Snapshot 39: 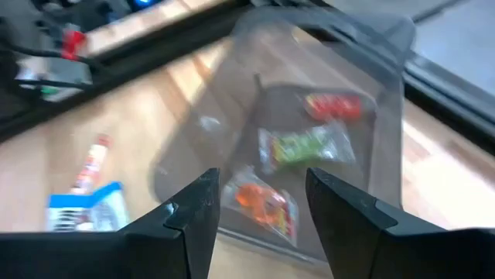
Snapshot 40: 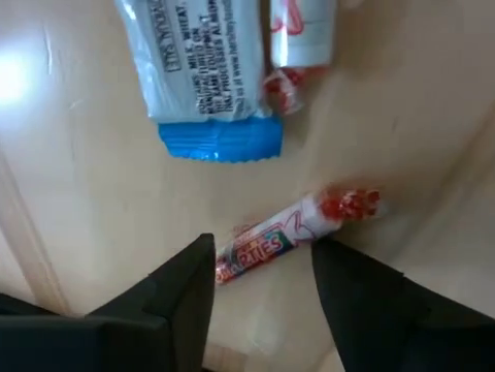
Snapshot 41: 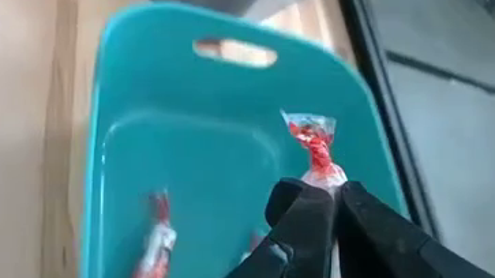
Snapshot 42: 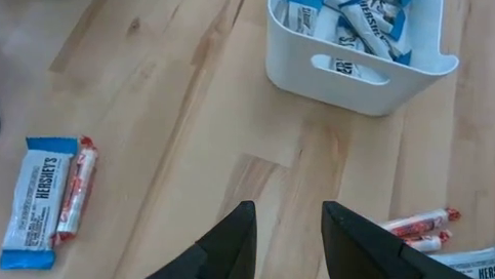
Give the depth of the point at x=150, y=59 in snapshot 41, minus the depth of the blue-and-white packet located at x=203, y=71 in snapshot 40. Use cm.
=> 15.4 centimetres
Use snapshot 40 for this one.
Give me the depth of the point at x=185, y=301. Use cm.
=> Approx. 6.4 centimetres
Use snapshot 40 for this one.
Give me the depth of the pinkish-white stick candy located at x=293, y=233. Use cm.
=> Approx. 10.0 centimetres
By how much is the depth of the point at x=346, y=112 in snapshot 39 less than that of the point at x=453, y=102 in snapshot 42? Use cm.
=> 7.4 centimetres
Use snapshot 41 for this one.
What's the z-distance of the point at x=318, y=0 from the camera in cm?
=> Approx. 40.4 centimetres
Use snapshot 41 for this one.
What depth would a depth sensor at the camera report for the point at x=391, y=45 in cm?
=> Approx. 199.1 centimetres
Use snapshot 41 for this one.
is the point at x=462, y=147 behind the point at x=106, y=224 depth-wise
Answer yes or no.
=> Yes
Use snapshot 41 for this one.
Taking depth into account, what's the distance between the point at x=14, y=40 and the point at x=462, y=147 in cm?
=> Approx. 198.8 centimetres
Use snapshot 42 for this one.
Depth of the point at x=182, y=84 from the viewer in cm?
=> Approx. 29.0 centimetres
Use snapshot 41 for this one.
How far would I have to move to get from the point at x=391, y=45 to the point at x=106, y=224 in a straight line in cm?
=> Approx. 197.3 centimetres
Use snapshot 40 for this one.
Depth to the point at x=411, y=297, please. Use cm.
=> Approx. 6.6 centimetres
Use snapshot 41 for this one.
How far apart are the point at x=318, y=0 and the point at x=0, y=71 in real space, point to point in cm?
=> Approx. 26.9 centimetres
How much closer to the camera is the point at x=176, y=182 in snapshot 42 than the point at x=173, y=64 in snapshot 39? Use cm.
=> 7.8 centimetres
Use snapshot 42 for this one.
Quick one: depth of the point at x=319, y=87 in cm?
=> Approx. 27.3 centimetres
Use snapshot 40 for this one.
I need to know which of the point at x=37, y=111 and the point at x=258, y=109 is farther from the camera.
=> The point at x=37, y=111
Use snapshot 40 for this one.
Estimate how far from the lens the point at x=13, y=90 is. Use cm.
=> Approx. 9.8 centimetres
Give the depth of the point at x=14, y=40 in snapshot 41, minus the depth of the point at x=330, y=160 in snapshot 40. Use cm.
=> 16.5 centimetres
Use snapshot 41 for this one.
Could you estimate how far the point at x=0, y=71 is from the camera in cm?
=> Approx. 23.9 centimetres
